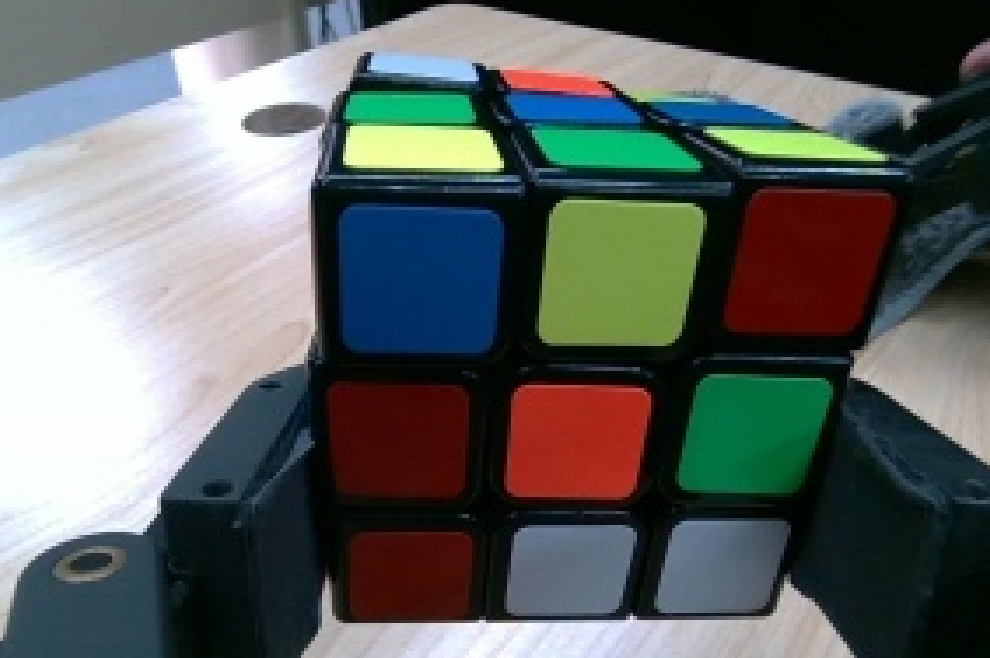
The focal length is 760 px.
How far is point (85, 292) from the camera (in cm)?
30.5
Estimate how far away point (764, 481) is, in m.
0.089
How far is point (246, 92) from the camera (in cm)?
47.2
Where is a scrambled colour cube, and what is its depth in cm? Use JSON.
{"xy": [592, 337], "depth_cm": 8.0}
